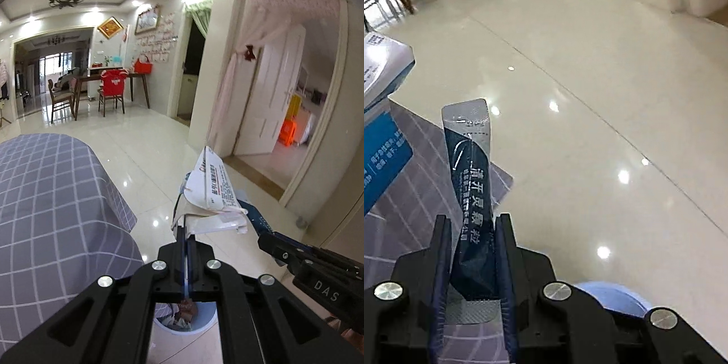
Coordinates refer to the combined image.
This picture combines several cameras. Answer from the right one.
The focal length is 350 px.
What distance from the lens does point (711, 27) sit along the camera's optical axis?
1.360 m

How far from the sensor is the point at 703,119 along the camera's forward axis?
1059mm

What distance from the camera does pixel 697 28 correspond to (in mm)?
1383

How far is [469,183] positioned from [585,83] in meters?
1.288

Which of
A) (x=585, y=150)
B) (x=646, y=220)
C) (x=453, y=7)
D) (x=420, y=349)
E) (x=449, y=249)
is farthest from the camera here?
(x=453, y=7)

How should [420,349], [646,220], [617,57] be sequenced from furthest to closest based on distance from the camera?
[617,57], [646,220], [420,349]

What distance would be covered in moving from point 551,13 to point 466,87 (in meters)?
0.728

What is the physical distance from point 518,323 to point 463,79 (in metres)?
1.655

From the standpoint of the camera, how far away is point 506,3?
2104 millimetres

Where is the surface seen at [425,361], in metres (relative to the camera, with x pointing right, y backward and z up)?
(-0.025, -0.069, -0.042)

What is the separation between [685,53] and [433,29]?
1.743m

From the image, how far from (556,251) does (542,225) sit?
0.321 feet

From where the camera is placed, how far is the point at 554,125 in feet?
4.026

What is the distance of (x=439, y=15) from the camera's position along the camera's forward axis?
92.41 inches

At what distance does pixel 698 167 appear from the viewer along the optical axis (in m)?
0.958

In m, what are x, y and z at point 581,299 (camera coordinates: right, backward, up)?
(0.010, -0.083, -0.029)

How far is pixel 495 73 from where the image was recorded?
155.9 cm

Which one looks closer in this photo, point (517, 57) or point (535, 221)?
point (535, 221)

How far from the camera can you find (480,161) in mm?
125

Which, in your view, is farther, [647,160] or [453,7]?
[453,7]

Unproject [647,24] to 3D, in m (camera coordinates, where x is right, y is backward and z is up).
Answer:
(0.517, -1.508, 0.728)

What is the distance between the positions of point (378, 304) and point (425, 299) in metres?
0.012
